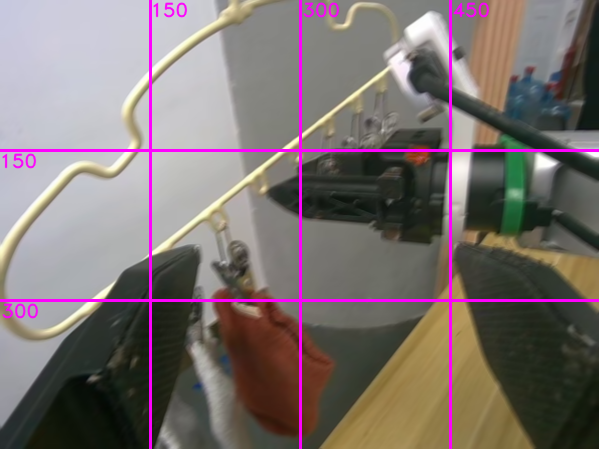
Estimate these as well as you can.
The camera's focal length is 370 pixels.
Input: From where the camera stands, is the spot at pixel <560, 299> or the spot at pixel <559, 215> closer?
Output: the spot at pixel <560, 299>
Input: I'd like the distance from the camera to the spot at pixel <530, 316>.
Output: ~7.0 centimetres
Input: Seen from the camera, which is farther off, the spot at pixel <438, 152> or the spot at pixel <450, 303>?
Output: the spot at pixel <450, 303>
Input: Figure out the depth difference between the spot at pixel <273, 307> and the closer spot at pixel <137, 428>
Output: ~12.4 centimetres
